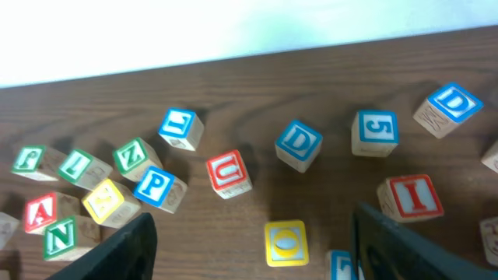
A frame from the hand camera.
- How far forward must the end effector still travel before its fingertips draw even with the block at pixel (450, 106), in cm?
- The along-axis distance from the fingertips to the block at pixel (450, 106) works out to 12.8 centimetres.
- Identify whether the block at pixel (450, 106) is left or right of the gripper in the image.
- From the hand's current position, the block at pixel (450, 106) is to the right.
